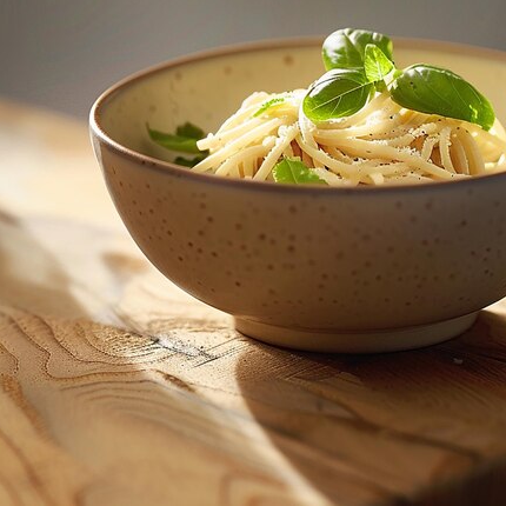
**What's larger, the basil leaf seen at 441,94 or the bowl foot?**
bowl foot

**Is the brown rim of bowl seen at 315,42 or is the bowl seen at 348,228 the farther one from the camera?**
brown rim of bowl

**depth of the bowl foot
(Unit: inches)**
23.1

